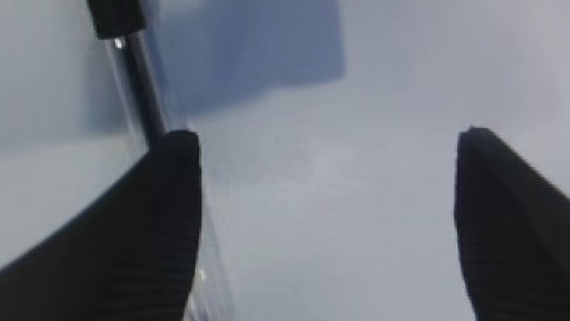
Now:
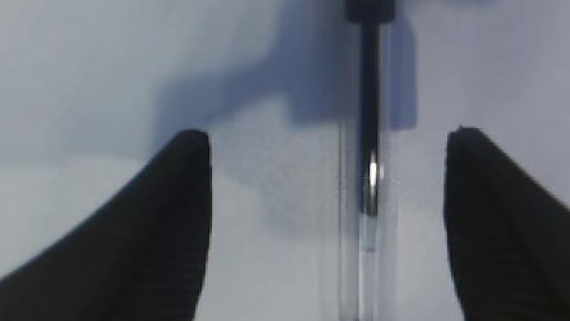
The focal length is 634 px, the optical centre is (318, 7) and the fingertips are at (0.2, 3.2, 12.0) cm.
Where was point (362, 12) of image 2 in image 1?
[110, 27]
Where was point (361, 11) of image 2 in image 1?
[108, 26]
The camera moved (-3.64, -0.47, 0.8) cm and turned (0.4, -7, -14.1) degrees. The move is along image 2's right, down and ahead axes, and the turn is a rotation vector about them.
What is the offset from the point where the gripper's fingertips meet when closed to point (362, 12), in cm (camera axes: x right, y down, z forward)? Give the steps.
In image 1: (110, 27)
Lens distortion: small
With the camera's turn undone = (110, 27) rotated by (-0.4, 7, 14.1) degrees = (193, -10)
Disparity in x = 193 − 362 = -169 px
Pixels from centre = 193 − 318 = -125 px
Depth = (focal length × move right − pixels from centre × move ahead) / disparity = (634 × (-3.64) − (-125) × 0.8) / (-169) = (-2307.76 − (-100)) / (-169) = -2207.76 / (-169) = 13.1 cm
Right of the camera = (x − centre x) × depth / focal length = (362 − 318) × 13.1 / 634 = 0.9 cm
Down from the camera = (y − centre y) × depth / focal length = (12 − 7) × 13.1 / 634 = 0.1 cm
Offset = (right, down, depth) − fingertips = (0.9, 0.1, 13.1) − (0.2, 3.2, 12.0) = (0.7, -3.1, 1.1) cm
Would closing now pinch that exact spot? no
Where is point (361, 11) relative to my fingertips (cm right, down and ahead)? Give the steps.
In image 1: (108, 26)
Lens distortion: small
With the camera's turn undone = (108, 26) rotated by (-0.4, 7, 14.1) degrees = (191, -11)
Disparity in x = 191 − 361 = -170 px
Pixels from centre = 191 − 318 = -127 px
Depth = (focal length × move right − pixels from centre × move ahead) / disparity = (634 × (-3.64) − (-127) × 0.8) / (-170) = (-2307.76 − (-101.6)) / (-170) = -2206.16 / (-170) = 13.0 cm
Right of the camera = (x − centre x) × depth / focal length = (361 − 318) × 13.0 / 634 = 0.9 cm
Down from the camera = (y − centre y) × depth / focal length = (11 − 7) × 13.0 / 634 = 0.1 cm
Offset = (right, down, depth) − fingertips = (0.9, 0.1, 13.0) − (0.2, 3.2, 12.0) = (0.7, -3.1, 1.0) cm
Would closing now pinch that exact spot? no
